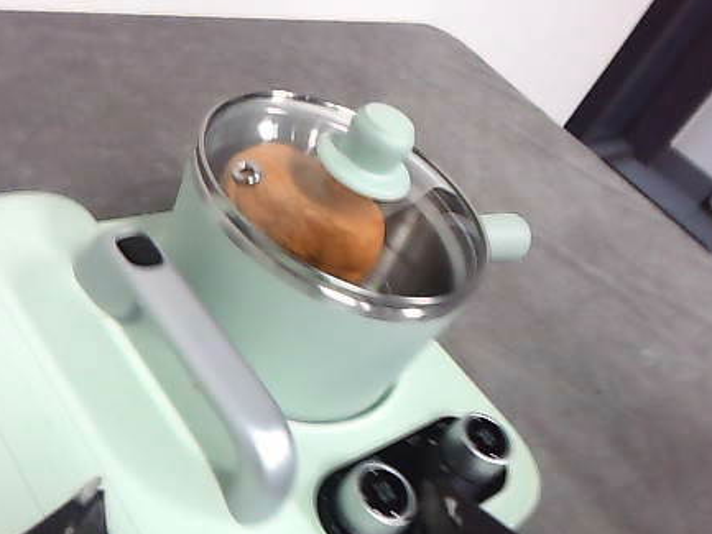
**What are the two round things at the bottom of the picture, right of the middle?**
Control knobs on the appliance

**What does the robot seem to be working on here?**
It seems to be doing a cooking task, with food in a pot on a small countertop appliance.

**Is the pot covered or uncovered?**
The pot is covered with a clear lid.

**Can you tell me the distance from the gripper's fingers to the orange-brown potato at pixel (306, 211)?**
260 millimetres

